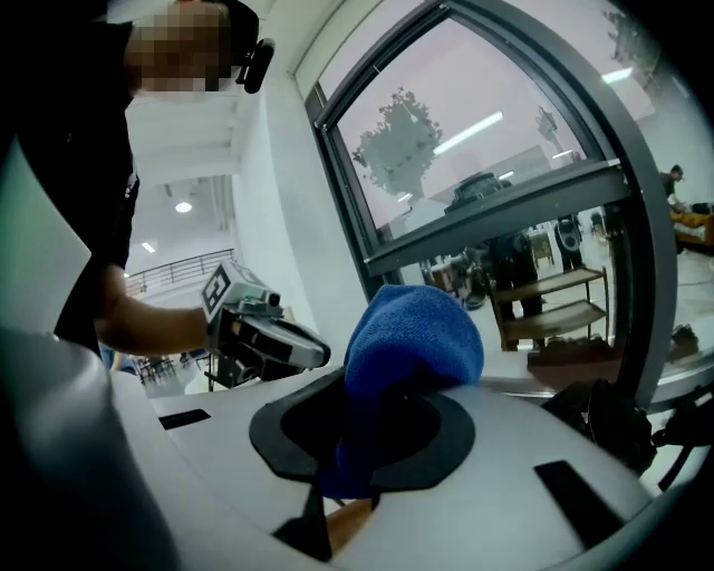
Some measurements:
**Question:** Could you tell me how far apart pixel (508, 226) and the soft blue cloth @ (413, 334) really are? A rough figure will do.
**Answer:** Best guess: 441 millimetres.

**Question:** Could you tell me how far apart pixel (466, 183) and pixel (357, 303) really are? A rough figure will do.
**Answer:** Best guess: 573 millimetres.

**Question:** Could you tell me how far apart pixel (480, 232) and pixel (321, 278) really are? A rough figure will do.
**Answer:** Best guess: 533 millimetres.

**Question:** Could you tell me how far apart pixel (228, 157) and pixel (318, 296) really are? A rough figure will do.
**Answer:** Best guess: 2145 millimetres.

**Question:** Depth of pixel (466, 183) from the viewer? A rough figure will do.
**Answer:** Somewhere near 397 millimetres.

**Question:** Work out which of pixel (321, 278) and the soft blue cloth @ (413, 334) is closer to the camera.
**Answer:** Closer: the soft blue cloth @ (413, 334)

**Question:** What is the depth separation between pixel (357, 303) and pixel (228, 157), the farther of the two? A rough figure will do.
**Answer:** 634 millimetres behind.

